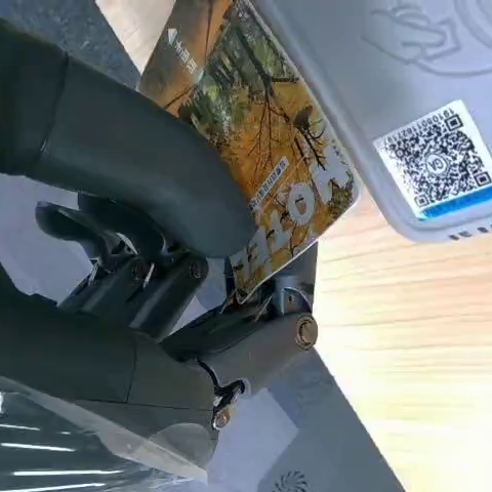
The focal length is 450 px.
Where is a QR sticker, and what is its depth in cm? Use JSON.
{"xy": [434, 153], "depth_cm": 10.3}
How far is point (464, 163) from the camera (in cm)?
10.1
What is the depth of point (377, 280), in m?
0.168
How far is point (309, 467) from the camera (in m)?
0.987
